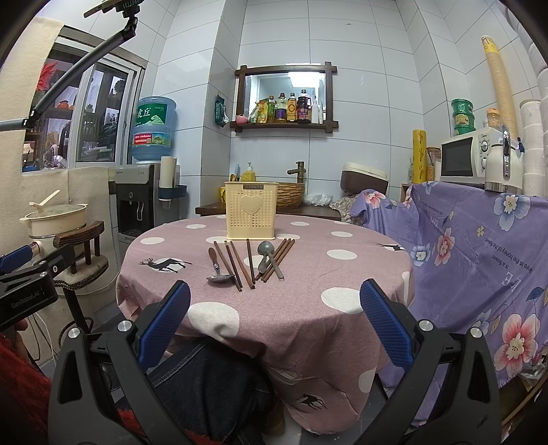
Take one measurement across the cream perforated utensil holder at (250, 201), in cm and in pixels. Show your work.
True size ≈ 13.0 cm
Opposite edges: (226, 210), (275, 211)
Size in the image = sqrt((275 - 226)^2 + (211 - 210)^2) = 49 px
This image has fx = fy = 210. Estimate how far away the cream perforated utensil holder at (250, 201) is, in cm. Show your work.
Distance = focal length * true size / size in the image = 210 * 13.0 / 49 = 55.7 cm
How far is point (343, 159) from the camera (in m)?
1.375
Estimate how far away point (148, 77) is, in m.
1.051
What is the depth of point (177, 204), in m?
1.217
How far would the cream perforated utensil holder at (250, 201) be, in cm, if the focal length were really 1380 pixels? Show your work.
Distance = focal length * true size / size in the image = 1380 * 13.0 / 49 = 366.1 cm
